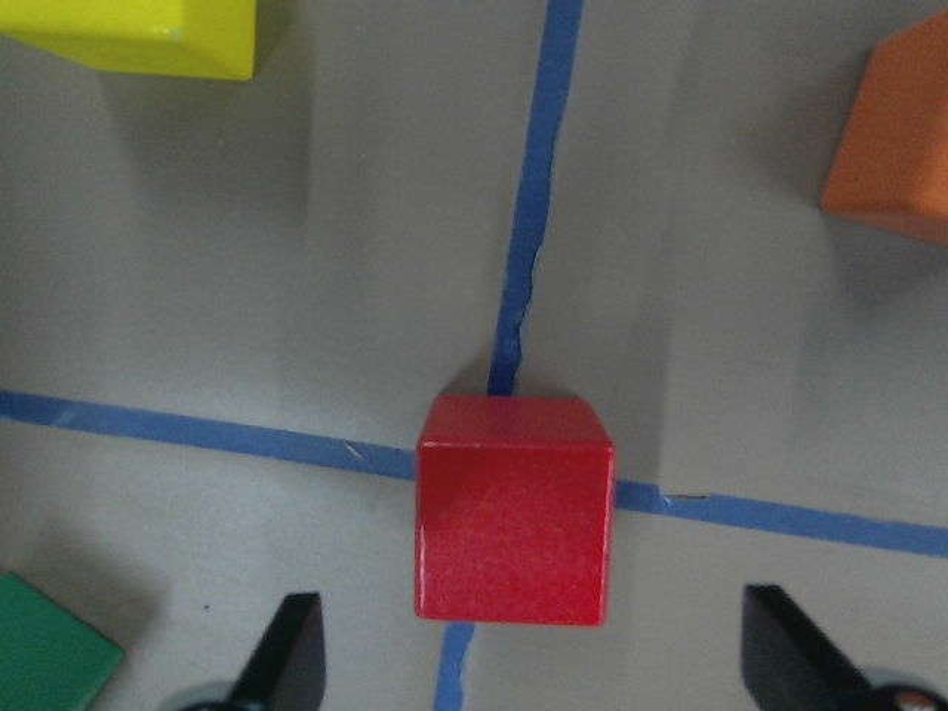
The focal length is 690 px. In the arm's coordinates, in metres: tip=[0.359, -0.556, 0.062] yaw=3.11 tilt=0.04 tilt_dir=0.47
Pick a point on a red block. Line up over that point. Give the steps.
Red block: pixel (514, 495)
Spot straight below the gripper: (526, 582)
Error right in the picture ≈ -0.003 m
Error up in the picture ≈ 0.023 m
Picture right, in the arm's axes = (cos(yaw), sin(yaw)) = (cos(3.11), sin(3.11)) = (-1.000, 0.032)
Picture up, in the arm's axes = (-sin(yaw), cos(yaw)) = (-0.032, -1.000)
Move = error right · picture right + error up · picture up = -0.003 · (-1.000, 0.032) + 0.023 · (-0.032, -1.000) = (0.002, -0.023) m
New position = tip + move = (0.359, -0.556) + (0.002, -0.023) = (0.361, -0.579) m
Length of the move = √(0.002² + (-0.023)²) = 0.023 m
Lined up before the move (within 0.02 m)? 0.023 ≥ 0.02, so no
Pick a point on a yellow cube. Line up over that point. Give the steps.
Yellow cube: pixel (182, 37)
Spot straight below the gripper: (526, 582)
Error right in the picture ≈ -0.078 m
Error up in the picture ≈ 0.133 m
Picture right, in the arm's axes = (cos(yaw), sin(yaw)) = (cos(3.11), sin(3.11)) = (-1.000, 0.032)
Picture up, in the arm's axes = (-sin(yaw), cos(yaw)) = (-0.032, -1.000)
Move = error right · picture right + error up · picture up = -0.078 · (-1.000, 0.032) + 0.133 · (-0.032, -1.000) = (0.074, -0.135) m
New position = tip + move = (0.359, -0.556) + (0.074, -0.135) = (0.433, -0.691) m
Length of the move = √(0.074² + (-0.135)²) = 0.154 m
Lined up before the move (within 0.02 m)? 0.154 ≥ 0.02, so no
